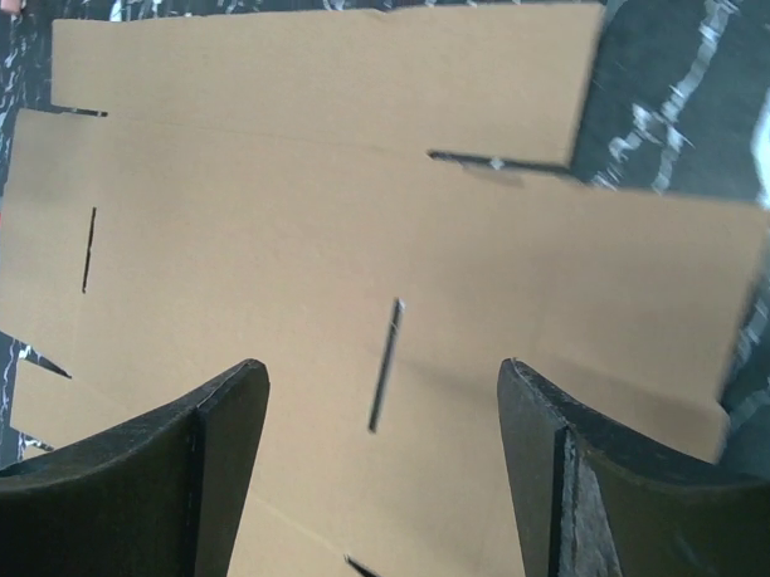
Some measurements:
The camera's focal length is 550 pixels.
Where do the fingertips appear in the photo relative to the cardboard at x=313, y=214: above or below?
below
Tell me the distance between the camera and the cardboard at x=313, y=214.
26 centimetres
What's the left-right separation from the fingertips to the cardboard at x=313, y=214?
left 4 centimetres
